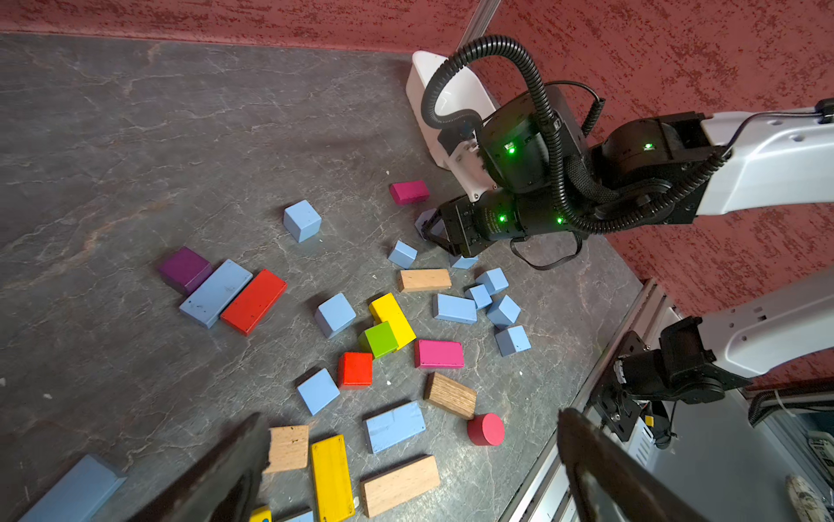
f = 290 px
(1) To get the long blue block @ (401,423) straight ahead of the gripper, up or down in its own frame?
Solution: down
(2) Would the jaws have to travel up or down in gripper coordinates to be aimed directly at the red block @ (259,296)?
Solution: down
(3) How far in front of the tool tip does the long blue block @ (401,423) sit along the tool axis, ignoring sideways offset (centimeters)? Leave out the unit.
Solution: 13
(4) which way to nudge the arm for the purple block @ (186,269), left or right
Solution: left
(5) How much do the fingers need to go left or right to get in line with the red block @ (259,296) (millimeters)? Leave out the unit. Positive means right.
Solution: -157
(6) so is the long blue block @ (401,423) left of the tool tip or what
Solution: Yes
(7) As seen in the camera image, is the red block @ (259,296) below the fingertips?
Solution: No
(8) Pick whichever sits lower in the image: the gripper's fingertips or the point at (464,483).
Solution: The point at (464,483)
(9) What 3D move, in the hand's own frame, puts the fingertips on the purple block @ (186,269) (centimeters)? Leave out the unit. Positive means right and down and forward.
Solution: -21, 4, 17
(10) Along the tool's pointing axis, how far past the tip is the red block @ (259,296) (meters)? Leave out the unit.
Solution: 0.19
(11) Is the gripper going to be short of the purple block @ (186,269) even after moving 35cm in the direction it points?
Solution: No
